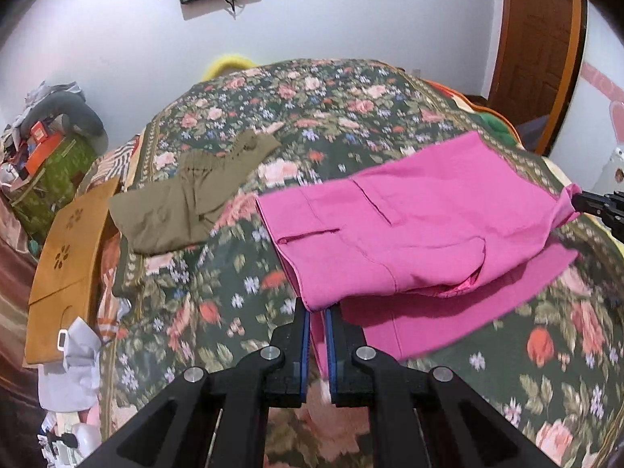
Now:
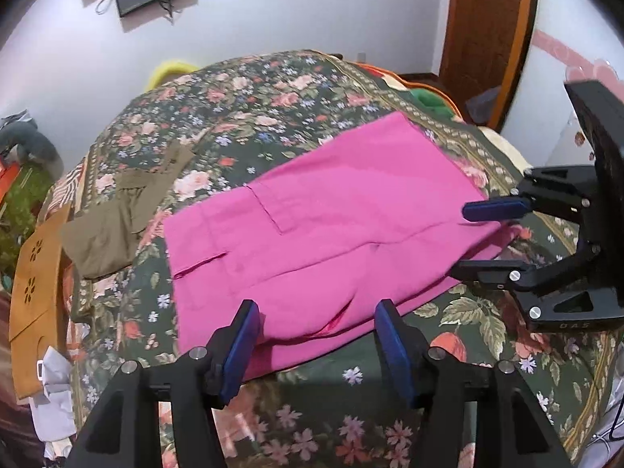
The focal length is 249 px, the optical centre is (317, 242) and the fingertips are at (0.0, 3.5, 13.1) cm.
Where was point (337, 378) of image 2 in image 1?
[465, 363]
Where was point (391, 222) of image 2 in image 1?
[485, 226]
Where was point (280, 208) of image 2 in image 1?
[385, 203]
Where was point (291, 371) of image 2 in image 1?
[422, 358]
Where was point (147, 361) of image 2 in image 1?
[229, 349]
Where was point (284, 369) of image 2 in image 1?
[413, 357]
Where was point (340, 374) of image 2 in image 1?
[467, 360]
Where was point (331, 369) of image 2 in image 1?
[459, 354]
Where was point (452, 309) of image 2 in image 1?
[540, 310]
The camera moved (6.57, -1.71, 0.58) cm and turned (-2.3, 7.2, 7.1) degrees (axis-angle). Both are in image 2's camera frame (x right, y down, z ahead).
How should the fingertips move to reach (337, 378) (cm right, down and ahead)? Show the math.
Match in image 1: (465, 363)
Lens distortion: too large to triangulate
Depth by eye ~ 11.7 cm
Right of the camera ~ 1.0 cm
Down from the camera ~ 7.1 cm
From the fingertips = (right, down, depth) - fingertips = (1.0, 7.1, 11.7) - (0.0, 3.5, 13.1) = (1.0, 3.6, -1.4) cm
Between the fingers? no
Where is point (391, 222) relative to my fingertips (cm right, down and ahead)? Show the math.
Match in image 1: (485, 226)
Lens distortion: too large to triangulate
Depth by eye ~ 19.2 cm
Right of the camera ~ 5.9 cm
Down from the camera ~ -1.6 cm
From the fingertips = (right, down, depth) - fingertips = (5.9, -1.6, 19.2) - (0.0, 3.5, 13.1) = (5.9, -5.1, 6.1) cm
Between the fingers? no
